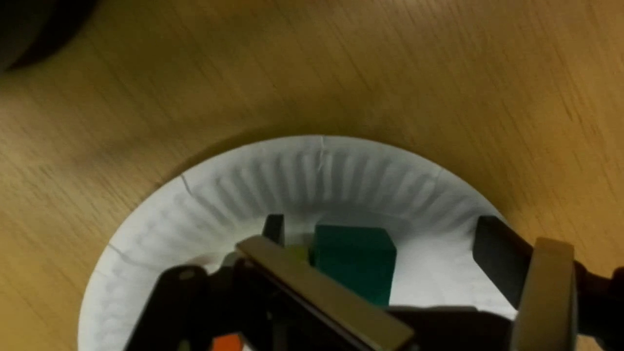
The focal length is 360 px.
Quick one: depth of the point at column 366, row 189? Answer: 0.165 m
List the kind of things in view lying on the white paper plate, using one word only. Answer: Blocks
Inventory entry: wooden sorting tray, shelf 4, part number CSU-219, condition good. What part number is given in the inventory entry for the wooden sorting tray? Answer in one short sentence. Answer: The part number is CSU-219.
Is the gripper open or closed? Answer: The gripper is open.
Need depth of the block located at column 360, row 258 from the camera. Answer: 0.150 m
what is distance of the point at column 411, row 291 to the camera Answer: 0.182 m
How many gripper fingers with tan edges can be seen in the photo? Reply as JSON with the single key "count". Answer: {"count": 2}
